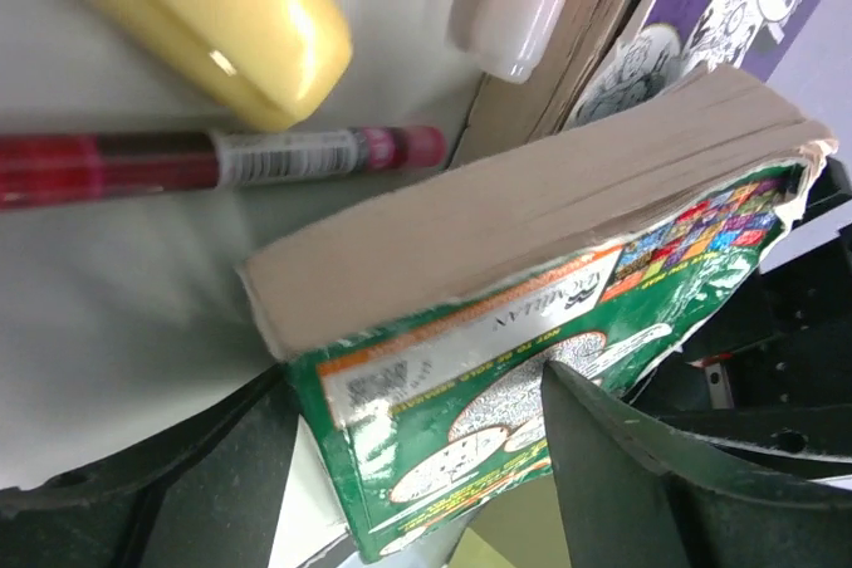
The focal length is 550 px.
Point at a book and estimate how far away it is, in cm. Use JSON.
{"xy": [564, 251], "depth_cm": 10.5}
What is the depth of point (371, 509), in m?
0.17
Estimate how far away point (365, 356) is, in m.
0.10
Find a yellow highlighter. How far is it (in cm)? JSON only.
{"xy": [260, 50], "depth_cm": 7.0}
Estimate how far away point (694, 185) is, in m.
0.11
